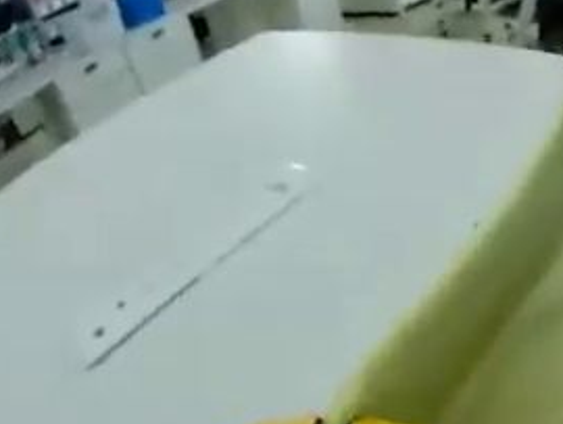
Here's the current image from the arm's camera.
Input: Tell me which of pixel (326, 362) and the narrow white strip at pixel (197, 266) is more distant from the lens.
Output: narrow white strip at pixel (197, 266)
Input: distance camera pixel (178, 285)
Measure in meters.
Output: 0.377
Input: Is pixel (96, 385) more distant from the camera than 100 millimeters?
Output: yes
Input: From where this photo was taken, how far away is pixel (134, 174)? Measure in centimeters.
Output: 59.0
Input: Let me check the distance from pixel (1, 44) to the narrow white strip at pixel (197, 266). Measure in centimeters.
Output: 570.1
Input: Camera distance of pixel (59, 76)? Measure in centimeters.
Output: 188.0
